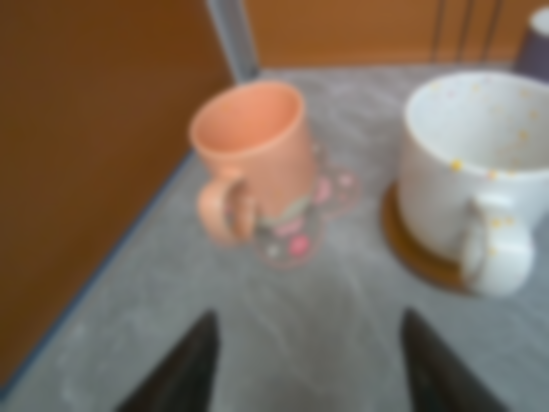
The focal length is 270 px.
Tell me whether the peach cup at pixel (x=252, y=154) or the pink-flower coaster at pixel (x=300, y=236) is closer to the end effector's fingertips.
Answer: peach cup
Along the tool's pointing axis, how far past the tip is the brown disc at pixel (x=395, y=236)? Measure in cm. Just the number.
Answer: 10.6
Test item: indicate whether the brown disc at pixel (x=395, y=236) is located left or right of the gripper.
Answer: right
